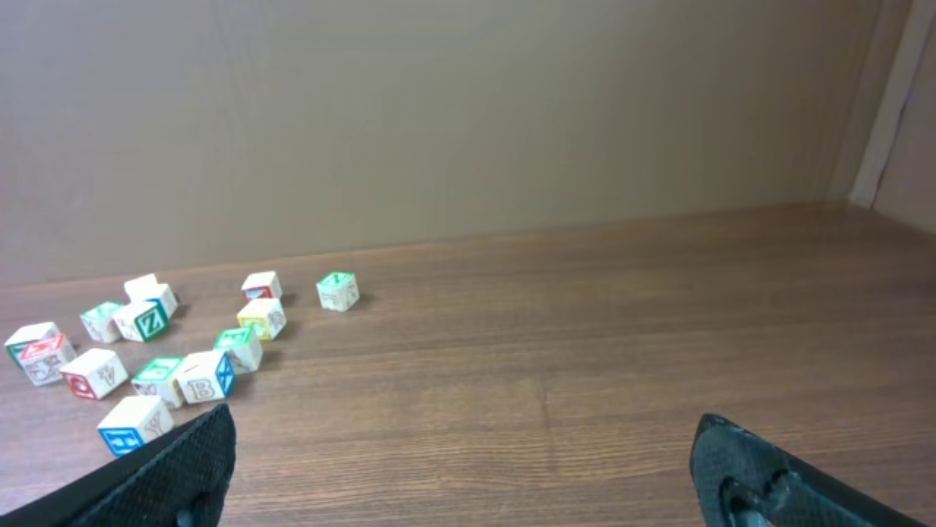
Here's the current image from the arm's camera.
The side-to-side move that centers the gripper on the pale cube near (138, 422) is 22.9 centimetres to the left.
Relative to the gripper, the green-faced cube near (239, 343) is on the left.
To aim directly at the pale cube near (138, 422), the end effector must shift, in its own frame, down.
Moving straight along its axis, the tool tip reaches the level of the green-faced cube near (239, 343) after 26.8 centimetres.
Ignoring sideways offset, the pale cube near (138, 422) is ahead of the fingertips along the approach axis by 18.0 centimetres.
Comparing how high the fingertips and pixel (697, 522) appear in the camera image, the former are higher.
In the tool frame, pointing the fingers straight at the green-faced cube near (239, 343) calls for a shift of 19.5 centimetres to the left and 16.1 centimetres down.
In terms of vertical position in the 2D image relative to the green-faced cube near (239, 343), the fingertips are further down.
